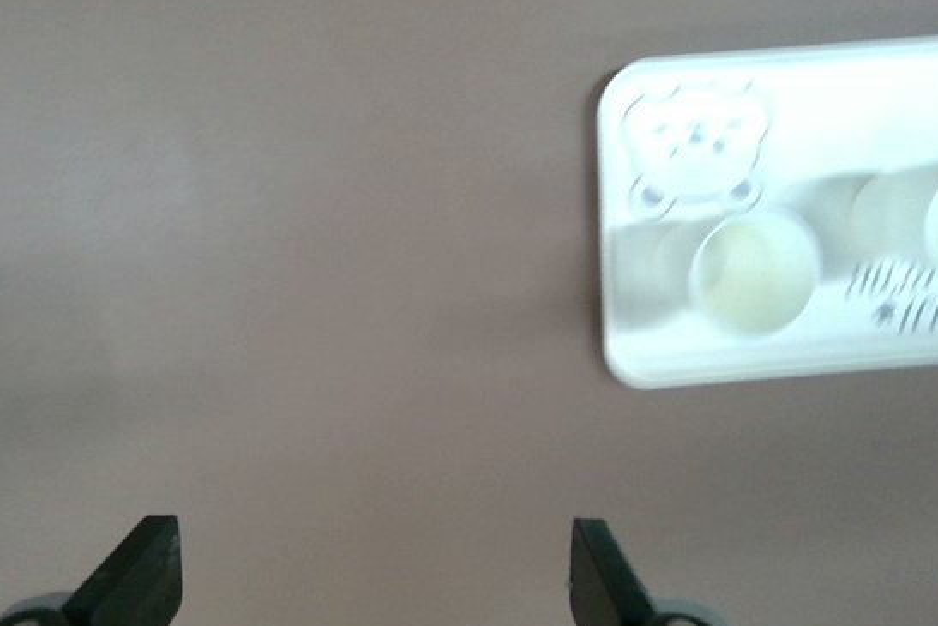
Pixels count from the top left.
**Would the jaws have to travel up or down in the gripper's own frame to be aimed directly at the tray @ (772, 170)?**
Move the gripper up.

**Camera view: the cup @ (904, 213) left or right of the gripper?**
That's right.

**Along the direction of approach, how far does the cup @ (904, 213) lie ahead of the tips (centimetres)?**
24.8 cm.

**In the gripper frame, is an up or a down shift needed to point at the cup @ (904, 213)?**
Move the gripper up.

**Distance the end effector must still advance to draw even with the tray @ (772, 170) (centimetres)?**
That'd be 30.5 cm.

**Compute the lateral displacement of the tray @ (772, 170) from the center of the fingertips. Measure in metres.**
Looks like 0.255 m to the right.

